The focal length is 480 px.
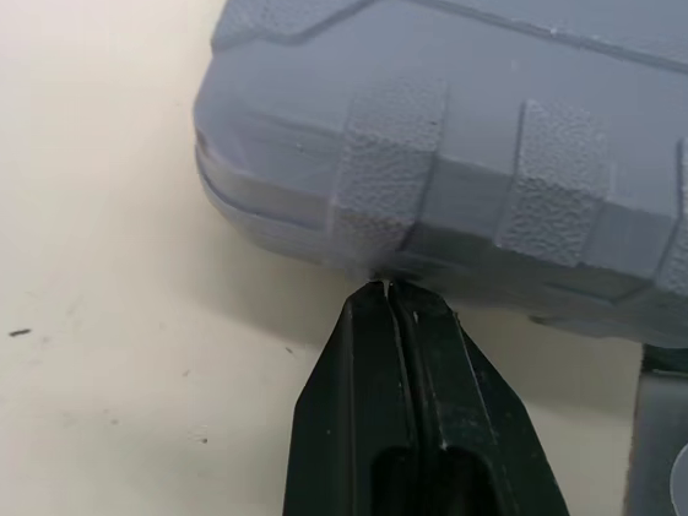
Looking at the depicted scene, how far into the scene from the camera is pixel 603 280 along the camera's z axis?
6.5 cm

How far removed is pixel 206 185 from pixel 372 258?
28 mm

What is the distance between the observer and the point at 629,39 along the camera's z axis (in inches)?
2.62

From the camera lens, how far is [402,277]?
0.270ft

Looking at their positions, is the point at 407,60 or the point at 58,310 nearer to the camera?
the point at 407,60

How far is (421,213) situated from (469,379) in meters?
0.023

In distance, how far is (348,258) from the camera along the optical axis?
80 mm

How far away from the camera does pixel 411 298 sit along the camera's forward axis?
8.0 centimetres

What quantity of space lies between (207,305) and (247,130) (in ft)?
0.173

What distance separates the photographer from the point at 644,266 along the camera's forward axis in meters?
0.063

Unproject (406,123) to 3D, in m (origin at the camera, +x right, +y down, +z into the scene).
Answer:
(0.008, -0.017, 0.060)

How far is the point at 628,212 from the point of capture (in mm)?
60

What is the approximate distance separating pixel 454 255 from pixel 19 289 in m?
0.092

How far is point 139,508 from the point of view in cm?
9.3

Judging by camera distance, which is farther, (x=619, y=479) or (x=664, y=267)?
(x=619, y=479)

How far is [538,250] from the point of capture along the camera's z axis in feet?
0.208

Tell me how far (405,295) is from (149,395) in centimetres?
5.8

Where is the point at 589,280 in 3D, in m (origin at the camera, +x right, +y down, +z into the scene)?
(0.034, 0.003, 0.066)

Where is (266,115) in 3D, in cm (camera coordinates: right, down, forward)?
(-1.0, -1.8, 6.1)

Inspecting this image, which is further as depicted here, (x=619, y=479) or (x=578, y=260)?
(x=619, y=479)

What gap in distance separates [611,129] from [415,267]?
3.3 cm
